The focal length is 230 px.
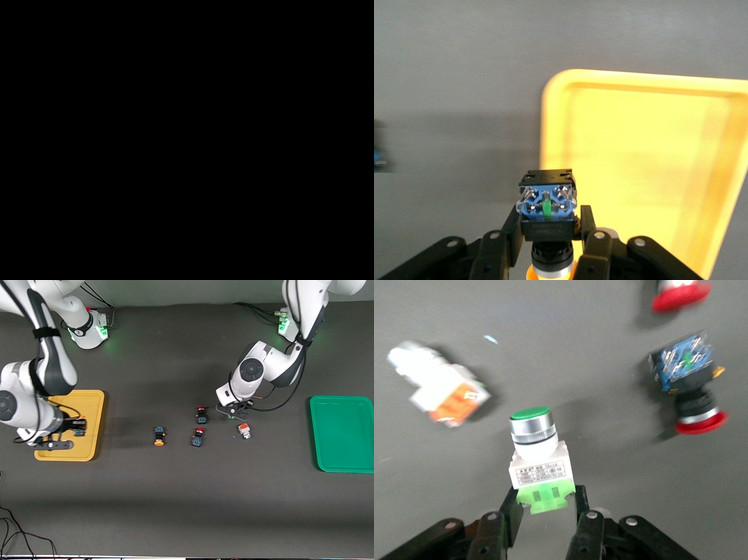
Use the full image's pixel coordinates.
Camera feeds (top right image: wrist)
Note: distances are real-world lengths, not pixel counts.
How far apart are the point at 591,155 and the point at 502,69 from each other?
0.166 metres

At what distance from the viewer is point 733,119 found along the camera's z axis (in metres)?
0.298

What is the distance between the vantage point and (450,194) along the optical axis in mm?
349

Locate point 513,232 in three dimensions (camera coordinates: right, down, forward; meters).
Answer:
(-0.028, 0.051, 0.127)

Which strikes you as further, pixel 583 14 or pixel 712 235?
pixel 712 235

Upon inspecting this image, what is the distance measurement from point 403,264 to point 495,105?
23.3 centimetres

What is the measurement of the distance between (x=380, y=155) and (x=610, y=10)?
0.376m

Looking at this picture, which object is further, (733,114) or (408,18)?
(733,114)

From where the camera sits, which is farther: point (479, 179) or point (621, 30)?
point (479, 179)

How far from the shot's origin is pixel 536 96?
0.299 m

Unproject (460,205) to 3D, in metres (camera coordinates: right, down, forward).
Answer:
(-0.162, 0.103, 0.355)

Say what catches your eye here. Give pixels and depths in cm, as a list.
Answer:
- blue relay [547, 210]: 13.6 cm

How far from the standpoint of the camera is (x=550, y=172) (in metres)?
0.164

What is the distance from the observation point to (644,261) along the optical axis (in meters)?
0.096

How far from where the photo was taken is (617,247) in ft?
0.374

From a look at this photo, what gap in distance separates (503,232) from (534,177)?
45 millimetres

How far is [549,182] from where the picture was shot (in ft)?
0.460

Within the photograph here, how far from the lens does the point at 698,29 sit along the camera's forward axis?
269mm
